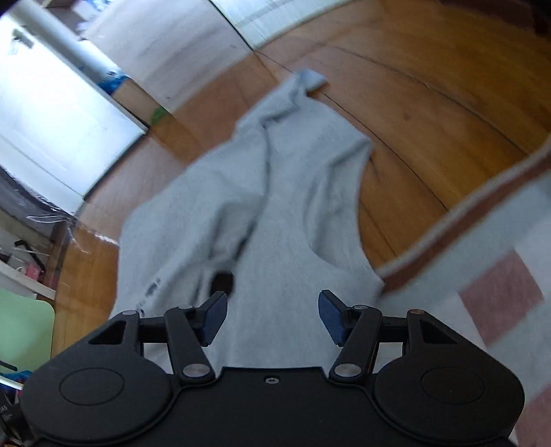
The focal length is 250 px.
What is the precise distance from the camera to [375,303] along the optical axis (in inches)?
7.93

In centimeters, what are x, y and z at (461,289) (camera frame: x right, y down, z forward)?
(15.9, 4.1, 16.5)

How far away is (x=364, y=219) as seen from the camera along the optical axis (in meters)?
0.249

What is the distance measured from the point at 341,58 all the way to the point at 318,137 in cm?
28.0

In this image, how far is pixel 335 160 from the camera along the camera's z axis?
0.300 meters

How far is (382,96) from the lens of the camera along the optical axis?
0.317 meters

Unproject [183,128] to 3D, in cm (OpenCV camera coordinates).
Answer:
(-26.5, -34.4, 71.1)

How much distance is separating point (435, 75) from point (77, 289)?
1074 mm

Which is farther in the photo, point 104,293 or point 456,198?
point 104,293

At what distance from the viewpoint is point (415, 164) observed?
0.241m

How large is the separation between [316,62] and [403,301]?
545 millimetres

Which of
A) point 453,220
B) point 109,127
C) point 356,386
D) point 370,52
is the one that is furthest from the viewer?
point 109,127

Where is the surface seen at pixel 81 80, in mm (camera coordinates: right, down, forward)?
(-801, -679, 705)

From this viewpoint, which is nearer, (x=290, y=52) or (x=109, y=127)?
(x=290, y=52)

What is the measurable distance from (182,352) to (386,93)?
0.412 m

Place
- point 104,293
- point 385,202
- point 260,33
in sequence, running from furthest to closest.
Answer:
point 260,33 → point 104,293 → point 385,202

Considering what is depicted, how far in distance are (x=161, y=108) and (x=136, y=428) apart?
3.973 feet

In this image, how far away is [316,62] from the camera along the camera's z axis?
48.2 centimetres

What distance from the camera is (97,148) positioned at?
39.59 inches

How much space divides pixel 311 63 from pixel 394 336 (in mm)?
609

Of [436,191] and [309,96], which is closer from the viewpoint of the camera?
[436,191]

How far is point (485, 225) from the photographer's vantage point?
0.170 meters

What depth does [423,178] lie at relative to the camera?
0.229 metres
